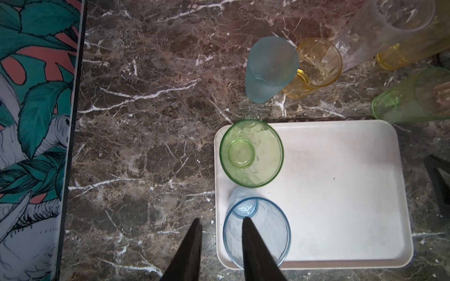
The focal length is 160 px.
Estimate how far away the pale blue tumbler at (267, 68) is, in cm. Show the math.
Actual size: about 7.6 cm
Edge pixels: (250, 51), (285, 86)
Apparent size = sqrt((285 - 250)^2 + (86 - 51)^2) = 49 px
Distance = focal length * actual size / apparent size = 160 * 7.6 / 49 = 24.8 cm
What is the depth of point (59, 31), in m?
0.391
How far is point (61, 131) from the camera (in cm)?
39.6
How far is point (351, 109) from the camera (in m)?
0.352
